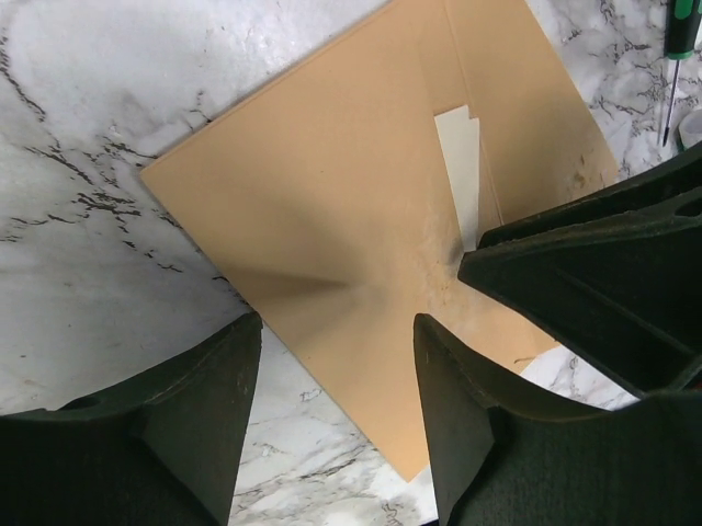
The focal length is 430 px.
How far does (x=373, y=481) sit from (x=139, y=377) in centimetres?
18.0

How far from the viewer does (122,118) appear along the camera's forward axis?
0.108m

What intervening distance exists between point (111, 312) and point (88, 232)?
25mm

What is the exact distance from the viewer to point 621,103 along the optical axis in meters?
0.211

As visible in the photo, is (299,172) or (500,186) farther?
(500,186)

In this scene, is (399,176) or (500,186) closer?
(399,176)

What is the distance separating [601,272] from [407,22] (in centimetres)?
10.1

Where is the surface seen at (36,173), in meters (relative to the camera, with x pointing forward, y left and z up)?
(0.103, 0.077, 0.023)

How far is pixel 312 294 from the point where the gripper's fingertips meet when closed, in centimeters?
1.6

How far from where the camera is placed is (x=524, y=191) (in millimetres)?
196

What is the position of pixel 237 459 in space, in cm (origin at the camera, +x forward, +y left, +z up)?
(12.0, 3.3, -5.4)

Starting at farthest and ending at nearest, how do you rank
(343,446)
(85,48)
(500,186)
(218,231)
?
(343,446)
(500,186)
(218,231)
(85,48)

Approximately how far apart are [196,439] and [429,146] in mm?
122

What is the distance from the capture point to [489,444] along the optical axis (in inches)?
2.52

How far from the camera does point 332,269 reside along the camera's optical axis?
0.518 ft

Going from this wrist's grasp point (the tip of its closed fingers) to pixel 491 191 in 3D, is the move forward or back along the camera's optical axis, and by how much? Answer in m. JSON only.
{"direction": "forward", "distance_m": 0.035}

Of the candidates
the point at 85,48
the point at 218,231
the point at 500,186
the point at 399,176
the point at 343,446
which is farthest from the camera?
the point at 343,446

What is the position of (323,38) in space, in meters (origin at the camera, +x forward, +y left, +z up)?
(0.125, 0.009, 0.067)

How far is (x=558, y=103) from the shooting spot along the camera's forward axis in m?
0.187

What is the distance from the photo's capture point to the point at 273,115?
12.6cm

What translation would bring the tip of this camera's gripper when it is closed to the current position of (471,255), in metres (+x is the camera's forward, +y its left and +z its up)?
(0.019, -0.052, 0.024)

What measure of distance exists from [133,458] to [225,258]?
0.079 metres

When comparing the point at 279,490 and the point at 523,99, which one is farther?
the point at 279,490

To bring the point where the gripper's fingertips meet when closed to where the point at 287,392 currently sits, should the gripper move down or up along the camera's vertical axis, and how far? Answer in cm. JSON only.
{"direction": "down", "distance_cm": 3.2}

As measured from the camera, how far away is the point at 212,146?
12.0 centimetres

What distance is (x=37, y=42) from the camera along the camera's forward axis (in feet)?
0.309

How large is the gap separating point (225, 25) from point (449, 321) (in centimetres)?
14.9
